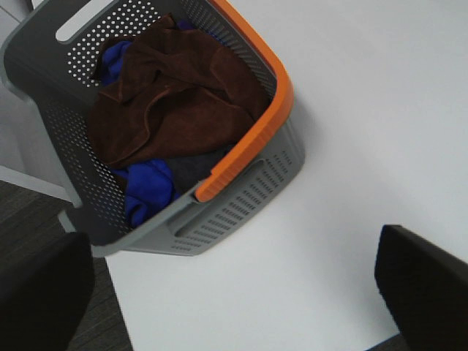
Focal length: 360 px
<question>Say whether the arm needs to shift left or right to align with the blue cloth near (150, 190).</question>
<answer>left</answer>
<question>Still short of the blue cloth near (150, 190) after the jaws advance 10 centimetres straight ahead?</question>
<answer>Yep.</answer>
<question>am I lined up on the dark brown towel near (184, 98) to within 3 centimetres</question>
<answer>Nope.</answer>
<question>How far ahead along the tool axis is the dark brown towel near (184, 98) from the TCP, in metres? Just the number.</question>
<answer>0.401</answer>
